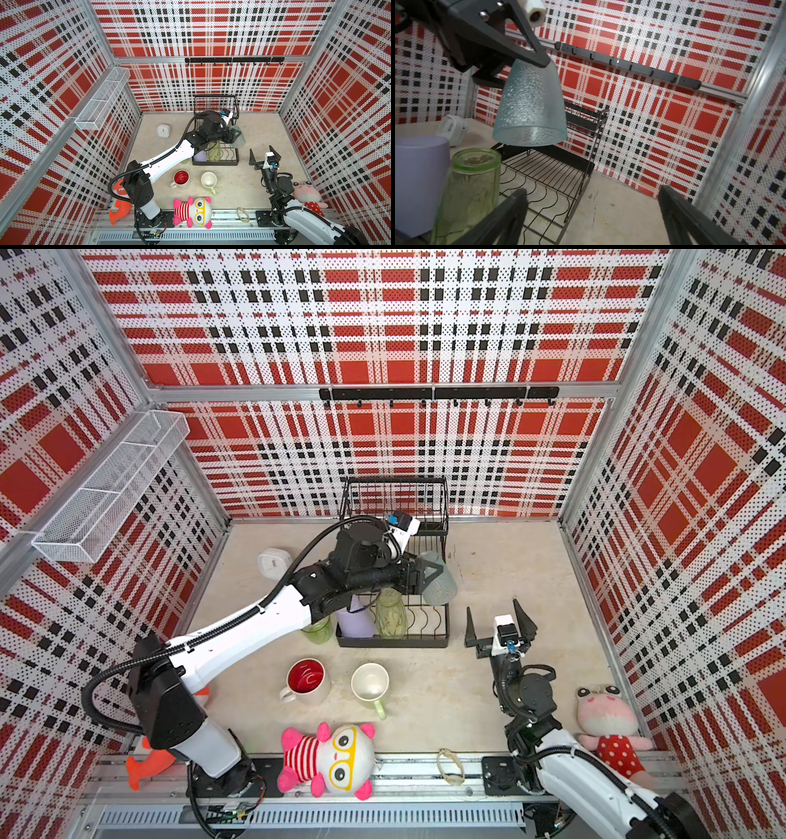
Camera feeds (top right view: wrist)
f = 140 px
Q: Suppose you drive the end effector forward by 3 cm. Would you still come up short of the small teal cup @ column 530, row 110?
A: yes
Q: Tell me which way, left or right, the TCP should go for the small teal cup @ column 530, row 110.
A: left
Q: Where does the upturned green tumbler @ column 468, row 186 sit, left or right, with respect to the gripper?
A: left
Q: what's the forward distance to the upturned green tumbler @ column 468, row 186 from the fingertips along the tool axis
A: about 2.7 in
